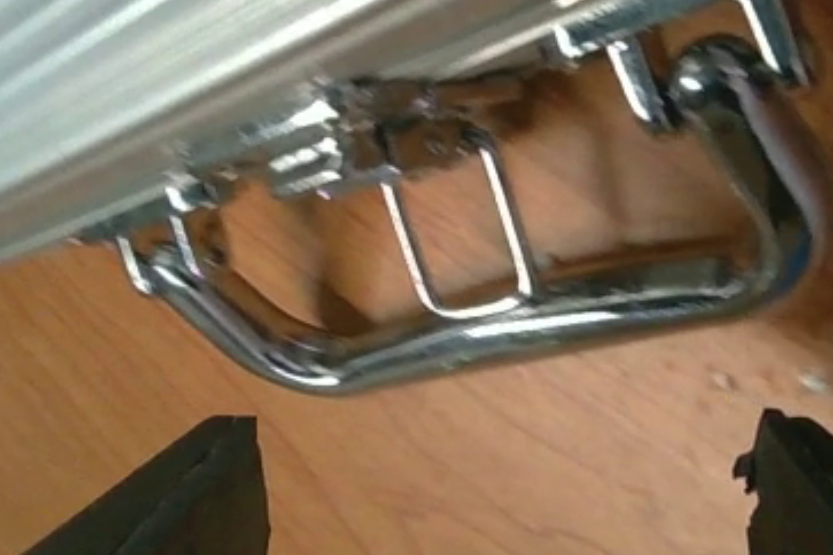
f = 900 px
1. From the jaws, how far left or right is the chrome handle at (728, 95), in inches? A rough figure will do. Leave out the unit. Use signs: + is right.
1
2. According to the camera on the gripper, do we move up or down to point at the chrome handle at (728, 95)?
up
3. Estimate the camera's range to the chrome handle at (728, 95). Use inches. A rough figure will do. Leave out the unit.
4
